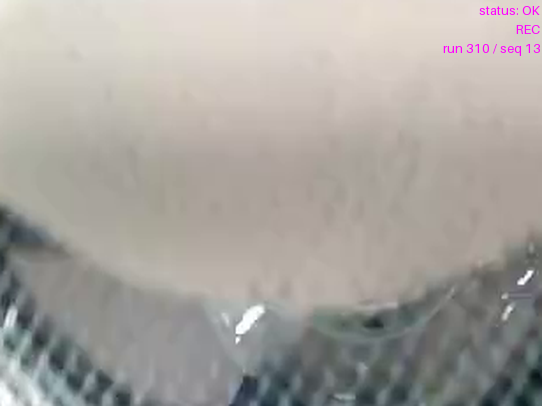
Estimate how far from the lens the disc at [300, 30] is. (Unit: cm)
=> 7.6 cm
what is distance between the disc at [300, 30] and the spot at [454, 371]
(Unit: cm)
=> 4.1 cm
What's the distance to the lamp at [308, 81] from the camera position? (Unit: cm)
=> 7.6 cm
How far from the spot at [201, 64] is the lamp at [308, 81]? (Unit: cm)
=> 1.3 cm
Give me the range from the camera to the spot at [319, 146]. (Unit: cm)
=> 7.6 cm
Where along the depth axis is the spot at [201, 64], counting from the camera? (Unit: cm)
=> 7.9 cm
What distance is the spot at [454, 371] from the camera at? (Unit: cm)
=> 7.1 cm
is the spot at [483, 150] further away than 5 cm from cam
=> yep
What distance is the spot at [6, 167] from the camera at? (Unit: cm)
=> 8.5 cm
